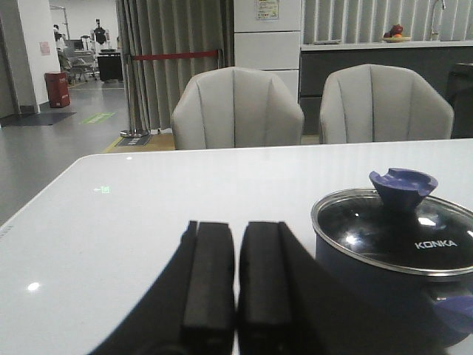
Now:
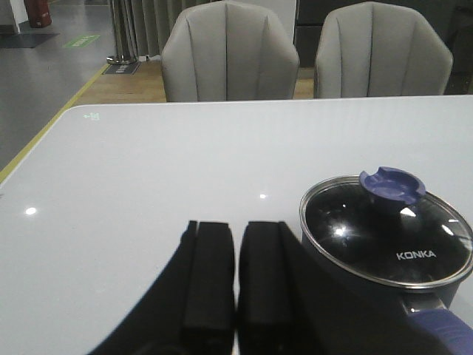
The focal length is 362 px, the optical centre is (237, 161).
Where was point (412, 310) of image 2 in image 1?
[438, 298]
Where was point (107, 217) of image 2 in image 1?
[115, 242]
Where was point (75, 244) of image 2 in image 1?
[81, 266]
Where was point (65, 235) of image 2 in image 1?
[71, 259]
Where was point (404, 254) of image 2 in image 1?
[423, 243]
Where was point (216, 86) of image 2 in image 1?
[224, 142]
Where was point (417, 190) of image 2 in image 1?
[430, 183]
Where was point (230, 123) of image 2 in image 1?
[239, 165]
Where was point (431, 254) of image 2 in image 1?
[451, 243]
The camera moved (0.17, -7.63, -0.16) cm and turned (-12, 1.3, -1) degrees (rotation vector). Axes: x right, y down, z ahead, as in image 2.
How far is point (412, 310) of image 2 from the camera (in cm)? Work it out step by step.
In image 1: (438, 298)
Lens distortion: small
With the camera's turn undone = (438, 298) rotated by (12, -1.3, 1) degrees = (415, 219)
Parallax in y = 219 - 310 = -91 px
Pixels from centre = 219 - 161 = 58 px
Depth = (focal length · move down - pixels from centre · move ahead) / parallax = (362 · (-7.63) - 58 · (-0.16)) / (-91) = (-2762.06 - (-9.28)) / (-91) = -2752.78 / (-91) = 30.3 cm
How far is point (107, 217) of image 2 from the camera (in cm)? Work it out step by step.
In image 1: (115, 242)
Lens distortion: small
With the camera's turn undone = (115, 242) rotated by (12, -1.3, 1) degrees = (108, 163)
Parallax in y = 163 - 217 = -54 px
Pixels from centre = 163 - 161 = 2 px
Depth = (focal length · move down - pixels from centre · move ahead) / parallax = (362 · (-7.63) - 2 · (-0.16)) / (-54) = (-2762.06 - (-0.32)) / (-54) = -2761.74 / (-54) = 51.1 cm
